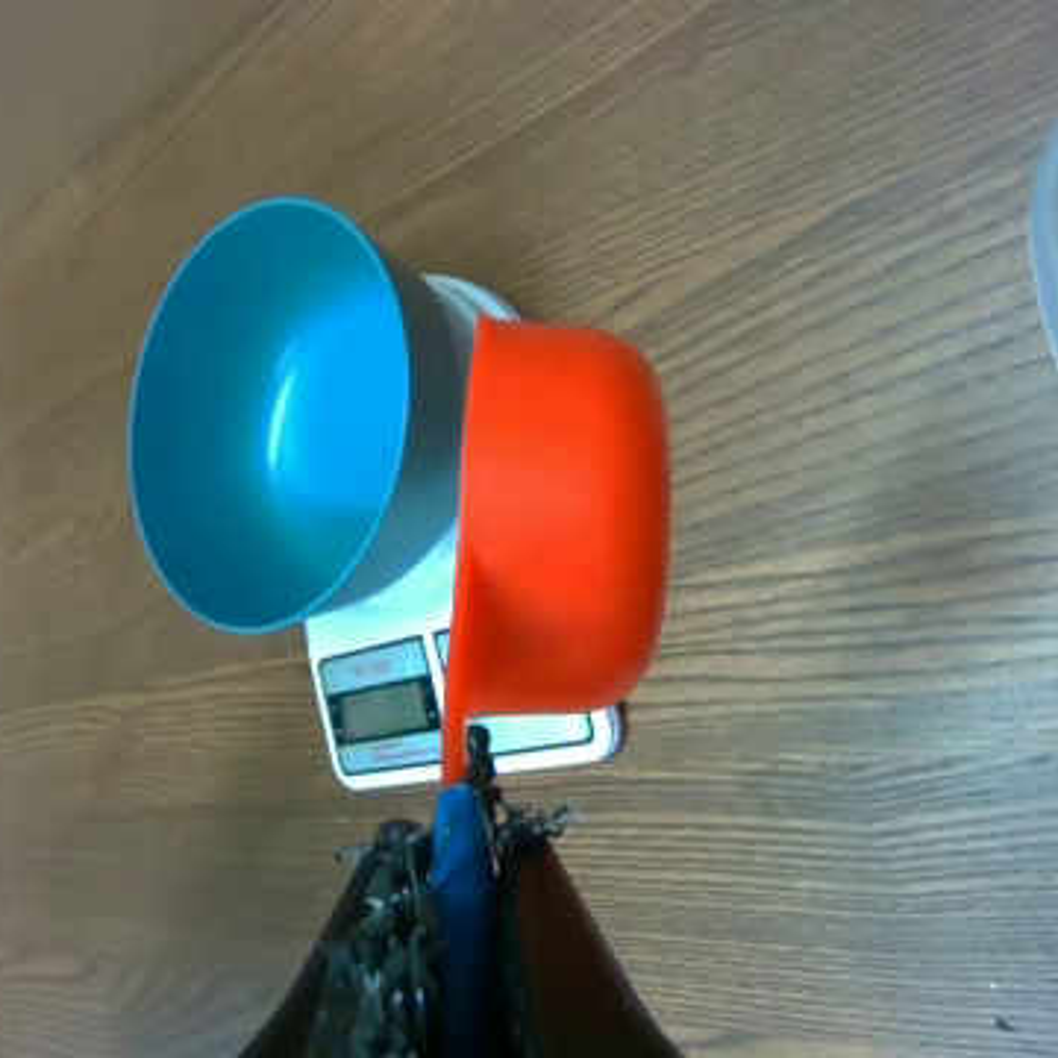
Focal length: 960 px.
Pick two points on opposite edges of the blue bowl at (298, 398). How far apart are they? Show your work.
Physical span ≈ 16.3 cm
Edge pixels: (296, 201), (296, 621)
Apparent span = 621 - 201 = 420 px
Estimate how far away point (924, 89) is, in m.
0.320
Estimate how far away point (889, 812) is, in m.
0.311
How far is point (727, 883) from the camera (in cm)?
34.2
